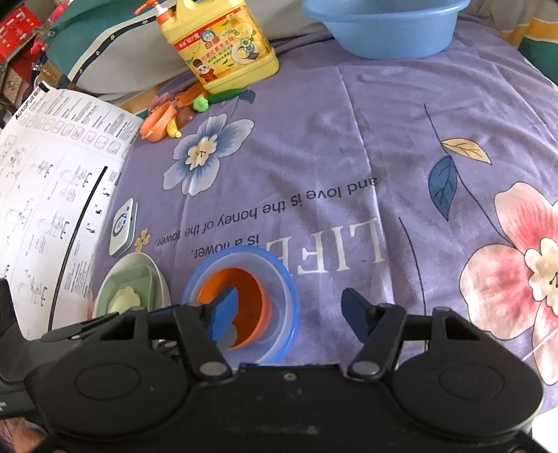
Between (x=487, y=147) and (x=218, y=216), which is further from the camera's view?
(x=218, y=216)

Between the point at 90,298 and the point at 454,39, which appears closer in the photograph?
the point at 454,39

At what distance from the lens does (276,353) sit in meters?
0.154

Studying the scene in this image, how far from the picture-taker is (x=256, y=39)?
34.3 cm

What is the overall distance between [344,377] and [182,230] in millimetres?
294

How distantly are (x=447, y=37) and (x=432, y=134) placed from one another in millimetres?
204

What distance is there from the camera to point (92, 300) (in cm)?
35.6

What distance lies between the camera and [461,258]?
16.5cm

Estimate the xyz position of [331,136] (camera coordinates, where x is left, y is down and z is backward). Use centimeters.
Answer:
(-4.8, -10.6, -27.7)

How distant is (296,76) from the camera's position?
368mm

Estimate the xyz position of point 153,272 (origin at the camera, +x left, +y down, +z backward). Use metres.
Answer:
(0.157, 0.049, -0.271)

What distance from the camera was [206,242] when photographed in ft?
0.913

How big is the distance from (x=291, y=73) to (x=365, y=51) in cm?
13.3

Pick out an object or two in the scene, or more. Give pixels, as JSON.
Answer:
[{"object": "instruction sheet", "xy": [45, 194]}]

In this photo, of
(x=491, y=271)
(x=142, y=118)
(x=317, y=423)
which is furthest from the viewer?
(x=142, y=118)

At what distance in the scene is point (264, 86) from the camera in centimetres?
39.3

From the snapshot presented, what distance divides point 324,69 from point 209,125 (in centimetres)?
21.3

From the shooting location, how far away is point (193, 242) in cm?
28.8
